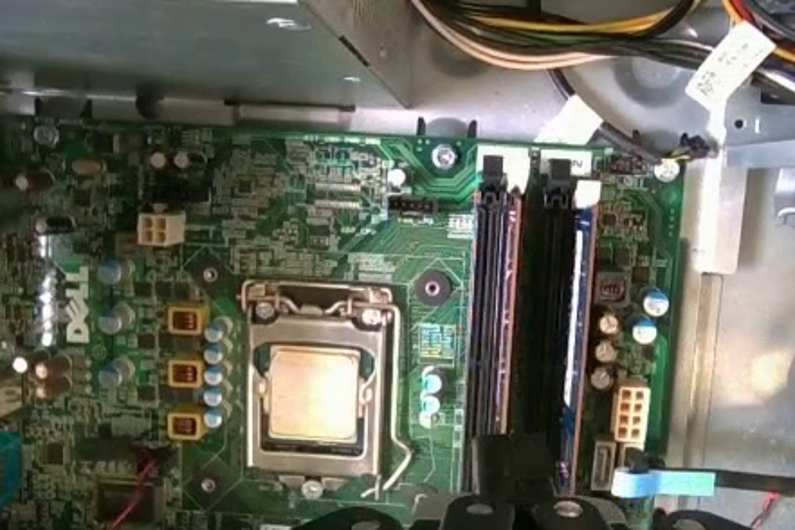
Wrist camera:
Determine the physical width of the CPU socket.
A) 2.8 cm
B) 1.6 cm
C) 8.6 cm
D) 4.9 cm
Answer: D
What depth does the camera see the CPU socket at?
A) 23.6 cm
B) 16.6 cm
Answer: A
